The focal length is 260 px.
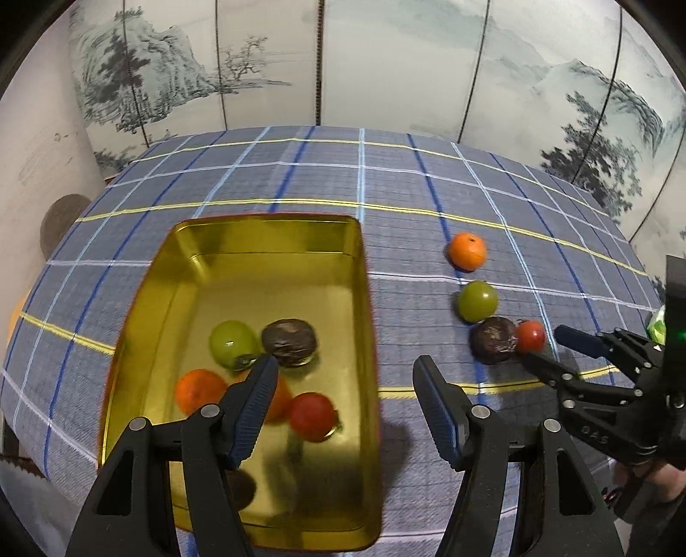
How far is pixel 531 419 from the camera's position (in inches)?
6.29

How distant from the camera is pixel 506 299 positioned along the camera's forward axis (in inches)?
9.21

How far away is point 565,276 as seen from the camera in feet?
0.864

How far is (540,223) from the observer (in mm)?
333

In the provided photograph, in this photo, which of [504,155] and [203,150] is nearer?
[203,150]

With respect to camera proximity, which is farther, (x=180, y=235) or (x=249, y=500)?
(x=180, y=235)

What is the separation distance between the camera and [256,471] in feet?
0.448

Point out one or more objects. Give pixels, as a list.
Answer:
- toffee tin [365, 301]

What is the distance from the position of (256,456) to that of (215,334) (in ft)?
0.289

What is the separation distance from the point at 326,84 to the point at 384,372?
85.3 centimetres

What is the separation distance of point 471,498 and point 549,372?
0.506 feet

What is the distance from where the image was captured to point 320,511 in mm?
123

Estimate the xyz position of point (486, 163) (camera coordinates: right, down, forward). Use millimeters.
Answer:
(301, -265, 448)

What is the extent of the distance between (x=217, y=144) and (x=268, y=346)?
0.478 meters

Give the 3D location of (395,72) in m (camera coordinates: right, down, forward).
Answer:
(0.158, -0.674, 0.595)

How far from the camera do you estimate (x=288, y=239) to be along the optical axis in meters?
0.234

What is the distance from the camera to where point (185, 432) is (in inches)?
2.33

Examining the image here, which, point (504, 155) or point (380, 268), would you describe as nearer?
point (380, 268)
